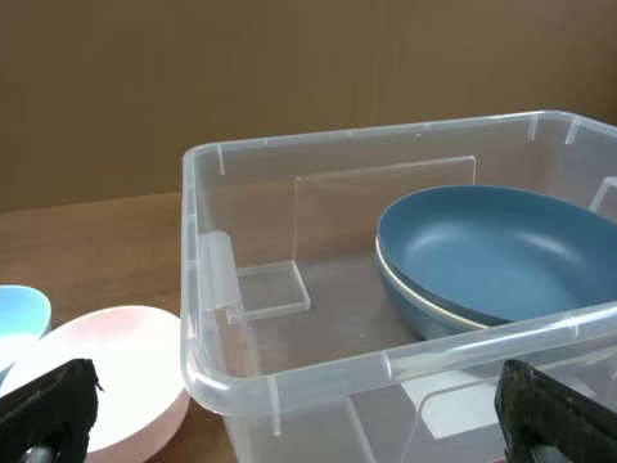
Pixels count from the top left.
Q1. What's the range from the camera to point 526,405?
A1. 8.4 centimeters

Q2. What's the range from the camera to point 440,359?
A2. 15.4 centimeters

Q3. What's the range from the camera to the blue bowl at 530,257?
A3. 38.4 centimeters

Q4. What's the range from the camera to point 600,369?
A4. 22.6 centimeters

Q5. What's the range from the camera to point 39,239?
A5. 49.9 centimeters

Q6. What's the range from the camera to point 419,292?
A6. 28.8 centimeters

